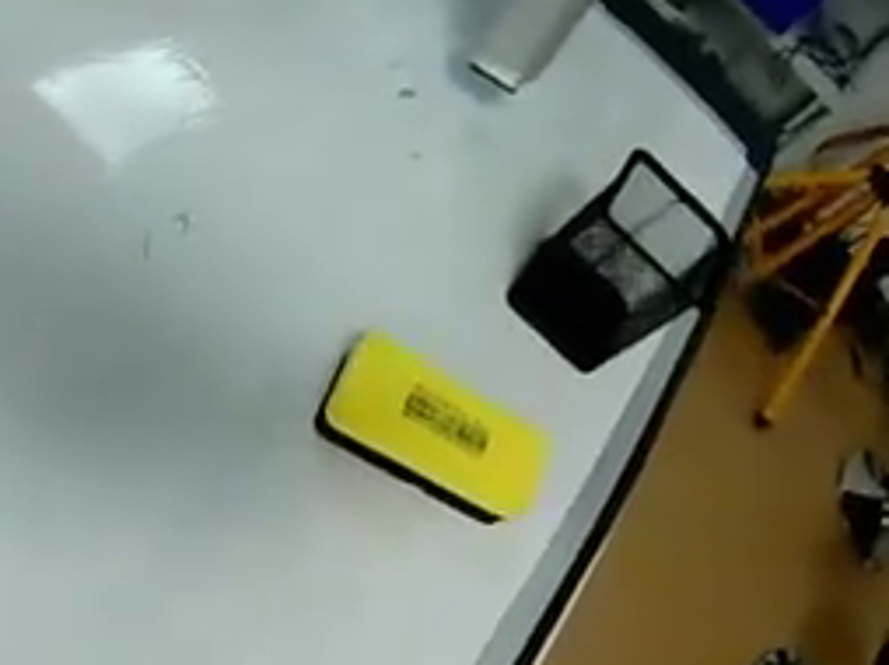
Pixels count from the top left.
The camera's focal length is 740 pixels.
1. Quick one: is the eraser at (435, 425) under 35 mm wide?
no
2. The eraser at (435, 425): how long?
11.7 cm
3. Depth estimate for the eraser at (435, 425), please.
34.9 cm
